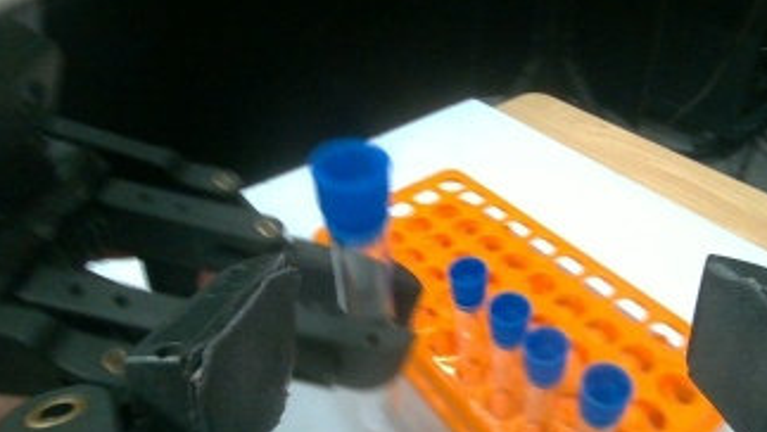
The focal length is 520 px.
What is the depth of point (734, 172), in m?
1.530
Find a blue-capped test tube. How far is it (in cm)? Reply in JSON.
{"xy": [347, 164], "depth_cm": 11.3}
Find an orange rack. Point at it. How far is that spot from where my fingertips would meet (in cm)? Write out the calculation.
Where the fingertips would meet: at (481, 285), depth: about 11.2 cm
Orange rack: at (454, 221), depth: about 34.2 cm
Ahead = object depth - fingertip depth = 34.2 - 11.2 = 23.0 cm
Right of the fingertips: about 0.0 cm
Down from the fingertips: about -2.9 cm
Straight-line distance = sqrt(ahead^2 + right^2 + down^2) = sqrt(23.0^2 + 0.0^2 + (-2.9)^2) = 23.2 cm
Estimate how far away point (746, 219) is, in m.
0.429
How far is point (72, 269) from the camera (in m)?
0.125
